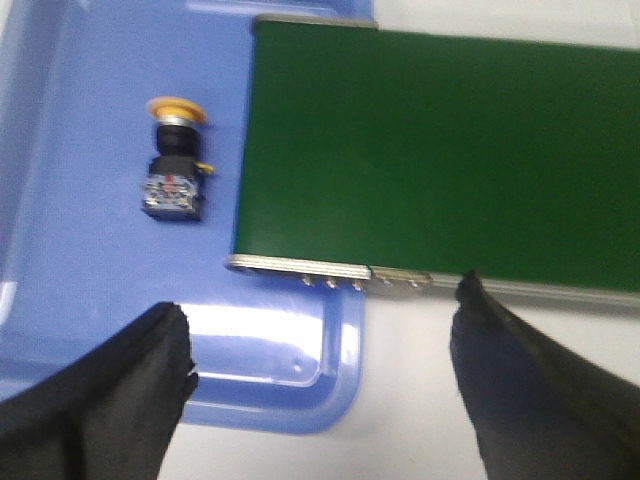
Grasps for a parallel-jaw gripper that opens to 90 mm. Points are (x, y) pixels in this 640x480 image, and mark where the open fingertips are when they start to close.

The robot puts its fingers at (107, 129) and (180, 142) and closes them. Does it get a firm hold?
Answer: No

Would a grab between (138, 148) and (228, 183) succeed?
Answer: Yes

